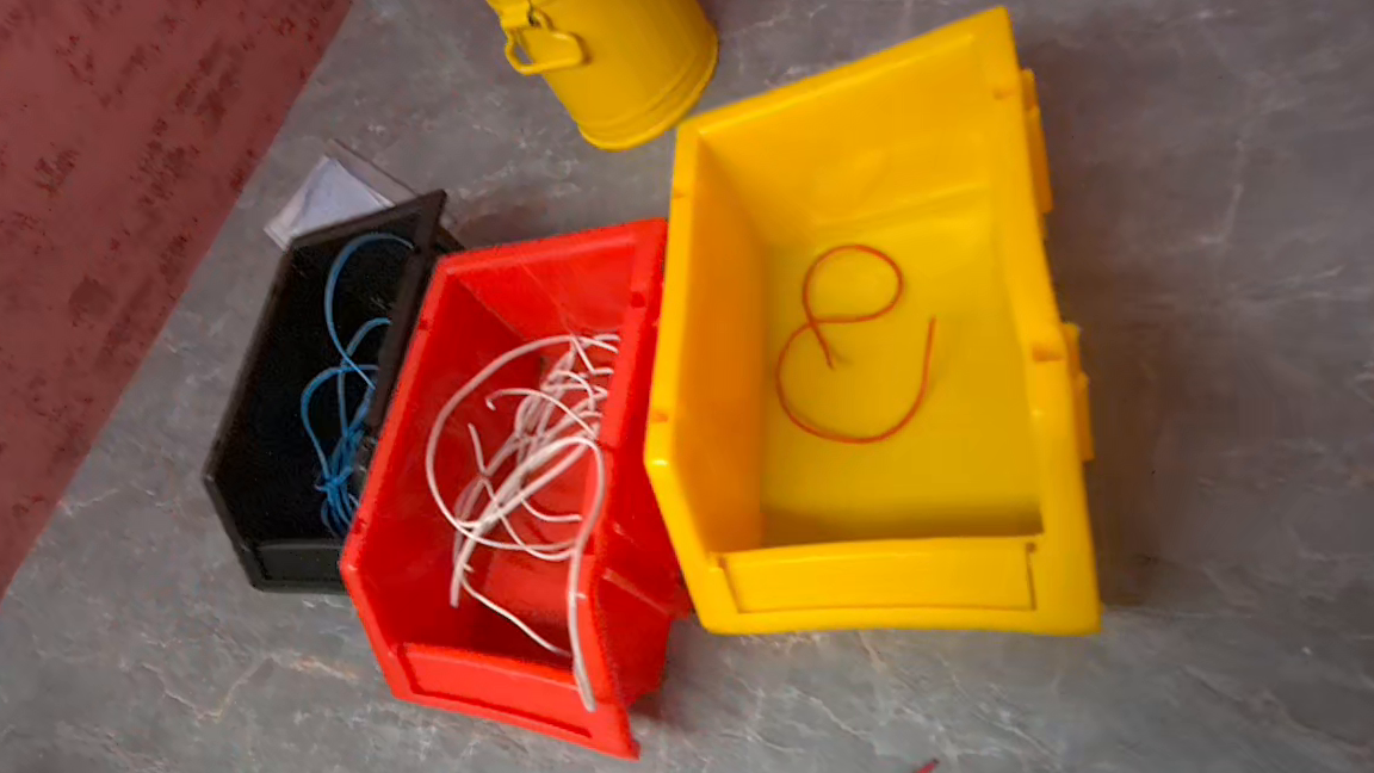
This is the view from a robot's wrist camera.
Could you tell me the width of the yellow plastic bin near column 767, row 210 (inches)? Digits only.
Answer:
4.7
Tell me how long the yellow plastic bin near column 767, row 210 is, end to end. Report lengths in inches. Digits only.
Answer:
7.1
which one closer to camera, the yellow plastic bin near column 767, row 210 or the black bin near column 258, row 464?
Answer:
yellow plastic bin
